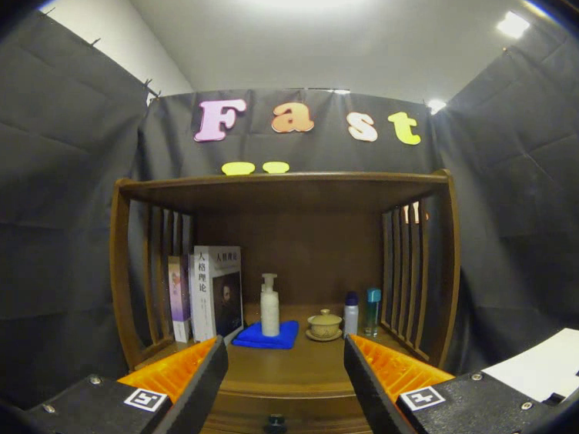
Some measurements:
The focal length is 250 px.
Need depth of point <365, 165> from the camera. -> around 1.217 meters
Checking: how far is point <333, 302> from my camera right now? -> around 0.628 meters
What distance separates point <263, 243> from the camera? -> around 0.652 meters
